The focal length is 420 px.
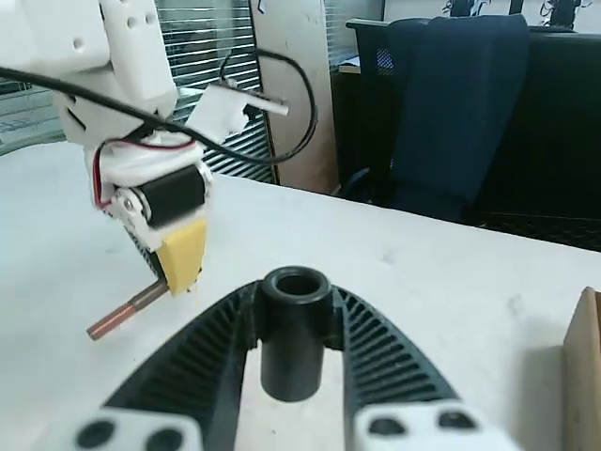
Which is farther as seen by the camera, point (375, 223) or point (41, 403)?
point (375, 223)

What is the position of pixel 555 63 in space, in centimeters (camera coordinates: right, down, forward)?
(26.3, -17.4, 45.4)

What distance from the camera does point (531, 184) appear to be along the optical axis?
0.595 metres

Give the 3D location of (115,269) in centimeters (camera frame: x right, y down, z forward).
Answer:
(-17.9, 4.0, 39.2)

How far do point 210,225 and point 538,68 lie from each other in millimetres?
396

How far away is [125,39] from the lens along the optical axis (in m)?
0.179

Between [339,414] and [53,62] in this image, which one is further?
[339,414]

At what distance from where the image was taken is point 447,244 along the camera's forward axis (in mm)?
425

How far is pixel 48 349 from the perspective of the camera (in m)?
0.302

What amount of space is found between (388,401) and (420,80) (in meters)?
0.460

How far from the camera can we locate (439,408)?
0.265 feet

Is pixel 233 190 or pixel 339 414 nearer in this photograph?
pixel 339 414

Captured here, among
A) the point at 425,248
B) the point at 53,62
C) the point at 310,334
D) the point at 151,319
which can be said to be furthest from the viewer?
the point at 425,248

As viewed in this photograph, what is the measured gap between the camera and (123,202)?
0.656ft

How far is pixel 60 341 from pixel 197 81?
2.998 ft

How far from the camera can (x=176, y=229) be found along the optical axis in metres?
0.219

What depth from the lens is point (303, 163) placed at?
1.567 meters

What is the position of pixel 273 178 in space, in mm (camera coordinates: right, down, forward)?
(-119, -159, 1402)

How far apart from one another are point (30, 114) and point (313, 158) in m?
1.004

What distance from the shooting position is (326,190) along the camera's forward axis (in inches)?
70.56

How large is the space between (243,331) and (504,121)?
43.7 cm

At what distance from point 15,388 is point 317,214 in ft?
1.033

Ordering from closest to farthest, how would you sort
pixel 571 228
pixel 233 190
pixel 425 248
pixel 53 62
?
pixel 53 62, pixel 425 248, pixel 233 190, pixel 571 228
